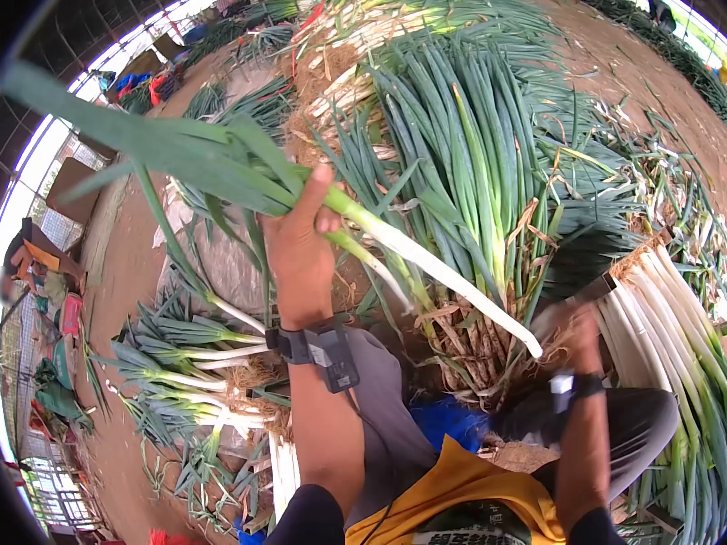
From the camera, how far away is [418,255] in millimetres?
288

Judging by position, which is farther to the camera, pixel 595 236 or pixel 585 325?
pixel 595 236

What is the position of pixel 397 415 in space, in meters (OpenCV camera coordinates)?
(0.041, 0.186, 0.329)

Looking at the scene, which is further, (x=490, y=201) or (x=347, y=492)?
(x=490, y=201)

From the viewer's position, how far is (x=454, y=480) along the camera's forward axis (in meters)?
0.327

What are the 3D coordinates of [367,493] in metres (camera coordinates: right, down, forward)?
(-0.001, 0.317, 0.310)

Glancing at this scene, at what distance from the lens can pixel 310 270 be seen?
0.255 meters

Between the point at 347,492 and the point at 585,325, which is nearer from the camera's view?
the point at 347,492

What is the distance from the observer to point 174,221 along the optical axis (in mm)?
1327

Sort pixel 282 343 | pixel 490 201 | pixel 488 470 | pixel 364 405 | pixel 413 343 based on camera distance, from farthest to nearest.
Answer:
pixel 413 343, pixel 490 201, pixel 488 470, pixel 364 405, pixel 282 343

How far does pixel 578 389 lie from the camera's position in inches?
11.67

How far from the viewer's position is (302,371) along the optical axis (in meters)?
0.267

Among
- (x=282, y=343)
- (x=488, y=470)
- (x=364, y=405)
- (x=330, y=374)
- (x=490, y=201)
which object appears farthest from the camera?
(x=490, y=201)

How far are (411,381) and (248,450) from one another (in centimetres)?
64.2

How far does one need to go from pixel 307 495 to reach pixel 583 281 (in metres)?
0.838

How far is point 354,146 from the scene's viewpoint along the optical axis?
29.03 inches

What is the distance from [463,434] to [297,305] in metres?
0.635

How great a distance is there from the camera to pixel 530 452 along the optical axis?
58.0 centimetres

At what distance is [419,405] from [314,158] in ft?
2.671

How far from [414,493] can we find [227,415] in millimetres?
692

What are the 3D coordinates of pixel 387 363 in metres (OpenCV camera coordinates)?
(0.032, 0.125, 0.372)

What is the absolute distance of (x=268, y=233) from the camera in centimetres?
25.2

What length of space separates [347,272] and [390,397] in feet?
1.997
